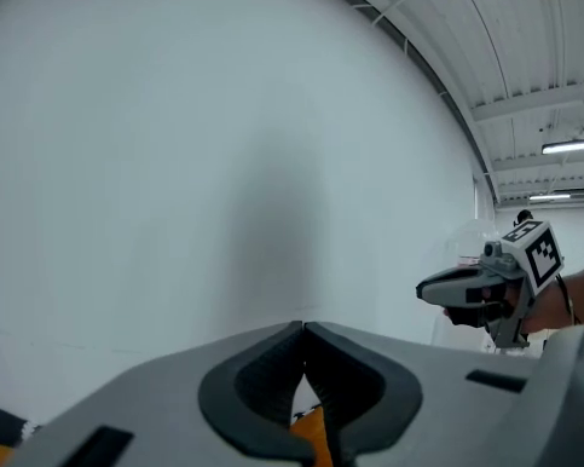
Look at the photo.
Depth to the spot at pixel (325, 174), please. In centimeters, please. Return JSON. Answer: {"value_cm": 53.9}
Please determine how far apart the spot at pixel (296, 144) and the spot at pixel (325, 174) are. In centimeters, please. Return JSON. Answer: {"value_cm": 12.7}
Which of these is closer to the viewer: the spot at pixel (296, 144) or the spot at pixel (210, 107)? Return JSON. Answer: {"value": "spot at pixel (210, 107)"}
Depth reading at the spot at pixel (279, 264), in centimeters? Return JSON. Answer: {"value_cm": 46.2}
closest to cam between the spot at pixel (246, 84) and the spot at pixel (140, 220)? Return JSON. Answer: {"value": "spot at pixel (140, 220)"}
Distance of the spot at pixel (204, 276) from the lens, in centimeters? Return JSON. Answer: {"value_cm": 37.9}
